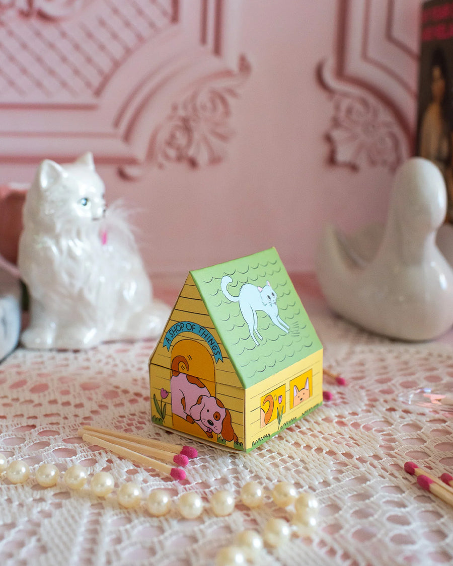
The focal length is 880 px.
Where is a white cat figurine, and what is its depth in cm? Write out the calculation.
Pixel: (82, 263)
Opposite edges: (51, 161), (102, 341)
Size in the image = sqrt((102 - 51)^2 + (341 - 161)^2) = 187 px
True size ≈ 9.2 cm
Distance from the camera = focal length * true size / size in the image = 880 * 9.2 / 187 = 43.3 cm
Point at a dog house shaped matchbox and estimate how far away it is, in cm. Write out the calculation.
Pixel: (235, 354)
Opposite edges: (208, 441), (271, 248)
Size in the image = sqrt((271 - 208)^2 + (441 - 248)^2) = 203 px
True size ≈ 7.9 cm
Distance from the camera = focal length * true size / size in the image = 880 * 7.9 / 203 = 34.2 cm
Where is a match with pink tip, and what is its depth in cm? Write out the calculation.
Pixel: (142, 451)
Opposite edges: (78, 431), (187, 463)
Size in the image = sqrt((187 - 78)^2 + (463 - 431)^2) = 114 px
True size ≈ 4.3 cm
Distance from the camera = focal length * true size / size in the image = 880 * 4.3 / 114 = 33.2 cm
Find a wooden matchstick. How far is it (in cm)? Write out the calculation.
Pixel: (145, 440)
Opposite edges: (82, 427), (198, 453)
Size in the image = sqrt((198 - 82)^2 + (453 - 427)^2) = 119 px
True size ≈ 4.5 cm
Distance from the camera = focal length * true size / size in the image = 880 * 4.5 / 119 = 33.3 cm
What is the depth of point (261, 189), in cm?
55.8
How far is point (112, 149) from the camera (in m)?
0.52
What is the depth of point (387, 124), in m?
0.56
